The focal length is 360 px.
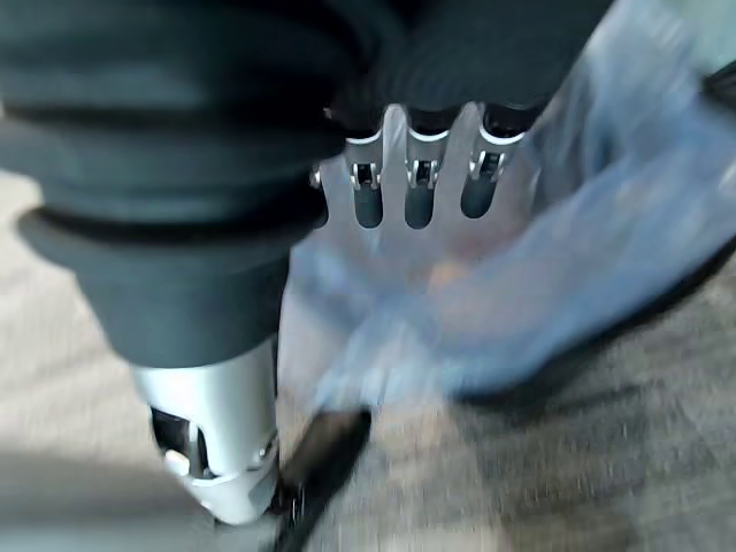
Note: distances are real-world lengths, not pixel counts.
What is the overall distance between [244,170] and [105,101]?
0.028m

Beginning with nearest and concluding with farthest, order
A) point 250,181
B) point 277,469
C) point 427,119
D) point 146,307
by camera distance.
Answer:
point 250,181 < point 146,307 < point 427,119 < point 277,469

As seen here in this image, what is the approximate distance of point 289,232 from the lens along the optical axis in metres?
0.102

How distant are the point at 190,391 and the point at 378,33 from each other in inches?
5.38

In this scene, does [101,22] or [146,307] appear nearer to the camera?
[101,22]

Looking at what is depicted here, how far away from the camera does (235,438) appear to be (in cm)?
17.2

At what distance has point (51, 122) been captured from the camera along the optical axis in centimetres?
7.3

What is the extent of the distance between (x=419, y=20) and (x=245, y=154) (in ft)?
0.148

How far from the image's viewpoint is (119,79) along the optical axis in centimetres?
6.7

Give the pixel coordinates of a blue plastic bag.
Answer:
[574, 258]

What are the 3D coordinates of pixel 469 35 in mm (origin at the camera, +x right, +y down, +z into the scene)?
(25, -55, 78)

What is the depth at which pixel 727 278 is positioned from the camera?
29.1cm

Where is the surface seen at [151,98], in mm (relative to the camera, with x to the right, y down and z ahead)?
(-38, -37, 69)

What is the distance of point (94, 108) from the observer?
0.071 m

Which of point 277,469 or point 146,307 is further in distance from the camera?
point 277,469

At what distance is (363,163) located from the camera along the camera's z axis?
0.605 ft

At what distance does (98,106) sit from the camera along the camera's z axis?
7.1 cm

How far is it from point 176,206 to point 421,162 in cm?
12.6
